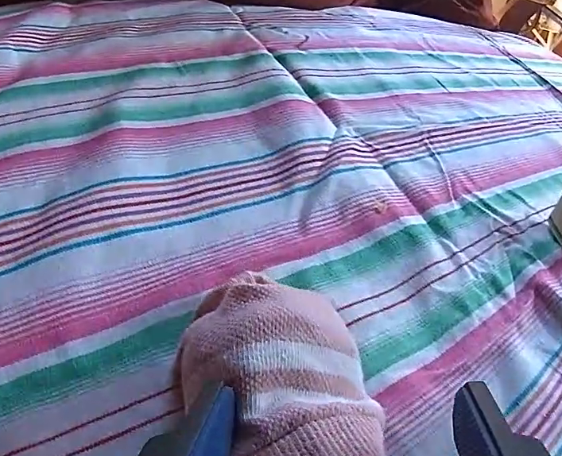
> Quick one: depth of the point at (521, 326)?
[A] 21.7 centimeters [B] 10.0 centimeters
A
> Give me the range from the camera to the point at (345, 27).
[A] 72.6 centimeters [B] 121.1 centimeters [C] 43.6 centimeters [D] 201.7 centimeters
C
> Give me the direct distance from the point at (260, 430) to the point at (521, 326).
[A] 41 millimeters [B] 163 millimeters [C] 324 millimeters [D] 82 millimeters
B
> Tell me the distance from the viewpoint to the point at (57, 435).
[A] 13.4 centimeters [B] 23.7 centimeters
A
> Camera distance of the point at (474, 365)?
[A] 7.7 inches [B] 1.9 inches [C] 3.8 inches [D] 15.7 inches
A
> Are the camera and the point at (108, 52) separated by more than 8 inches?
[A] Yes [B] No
A
